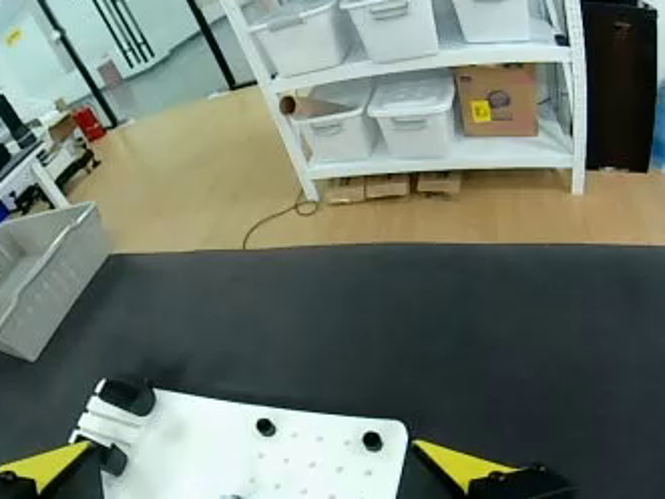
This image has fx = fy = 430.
The range from the camera to point [410, 107] is 1.49 m.
The camera is separated from point [159, 395] by 0.33 m.
The depth of point [139, 337] is 0.41 m.
The distance from the camera to point [252, 204] is 2.06 m.
